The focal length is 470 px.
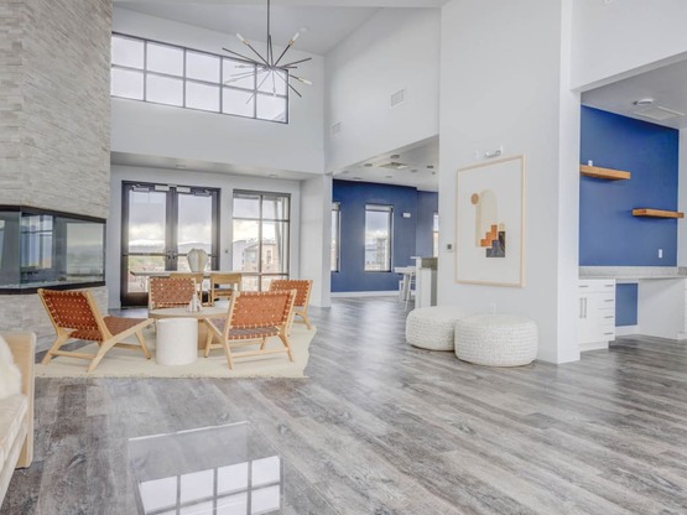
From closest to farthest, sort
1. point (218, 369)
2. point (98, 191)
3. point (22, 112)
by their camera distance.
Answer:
1. point (218, 369)
2. point (22, 112)
3. point (98, 191)

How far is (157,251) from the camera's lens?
10023 millimetres

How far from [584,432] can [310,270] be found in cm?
837

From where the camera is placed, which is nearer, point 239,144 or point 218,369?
point 218,369

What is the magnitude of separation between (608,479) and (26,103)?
6.44 meters

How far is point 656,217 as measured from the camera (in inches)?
269

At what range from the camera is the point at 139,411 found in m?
3.33

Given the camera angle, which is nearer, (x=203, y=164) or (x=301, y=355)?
(x=301, y=355)

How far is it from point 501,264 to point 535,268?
1.55ft

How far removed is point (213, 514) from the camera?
1959 millimetres

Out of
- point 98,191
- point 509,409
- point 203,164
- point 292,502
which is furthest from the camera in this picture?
point 203,164

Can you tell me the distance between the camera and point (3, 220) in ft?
18.0

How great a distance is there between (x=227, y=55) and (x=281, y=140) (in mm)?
1978

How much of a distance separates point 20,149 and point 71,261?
5.60ft

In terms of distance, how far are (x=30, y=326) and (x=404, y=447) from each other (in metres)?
4.87

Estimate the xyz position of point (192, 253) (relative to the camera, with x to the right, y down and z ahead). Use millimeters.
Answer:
(-2440, -70, 7783)

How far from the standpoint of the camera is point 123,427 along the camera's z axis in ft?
9.88

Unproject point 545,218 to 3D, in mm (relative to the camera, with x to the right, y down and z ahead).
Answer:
(2173, -419, 5026)

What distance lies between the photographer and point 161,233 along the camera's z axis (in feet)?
33.2

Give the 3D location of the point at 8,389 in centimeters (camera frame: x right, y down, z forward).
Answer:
(-148, 58, 215)

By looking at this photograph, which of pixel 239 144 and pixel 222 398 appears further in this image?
pixel 239 144

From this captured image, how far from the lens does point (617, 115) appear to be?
6212 mm

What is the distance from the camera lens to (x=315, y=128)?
10422 millimetres
